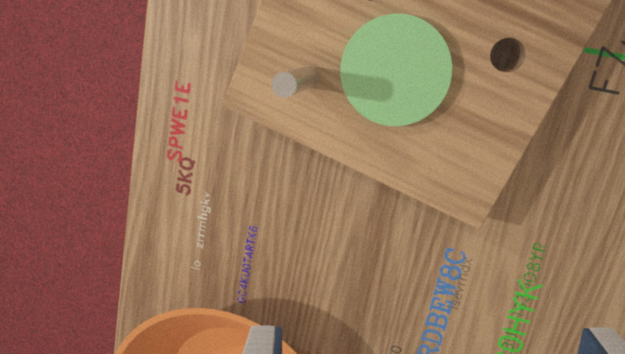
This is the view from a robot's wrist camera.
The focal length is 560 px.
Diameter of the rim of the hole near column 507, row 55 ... 0.6 inches
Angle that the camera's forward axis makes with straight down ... 18°
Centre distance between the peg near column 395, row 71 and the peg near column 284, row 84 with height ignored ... 1.8 inches
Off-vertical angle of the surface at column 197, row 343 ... 90°
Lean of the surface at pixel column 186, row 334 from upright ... 41°
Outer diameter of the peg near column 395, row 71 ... 2.1 inches
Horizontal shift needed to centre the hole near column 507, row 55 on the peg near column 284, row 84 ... 3.9 inches
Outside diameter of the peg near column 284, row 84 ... 0.4 inches
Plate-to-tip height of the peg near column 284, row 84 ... 2.0 inches
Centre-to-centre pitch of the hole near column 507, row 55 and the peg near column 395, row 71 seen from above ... 2.1 inches
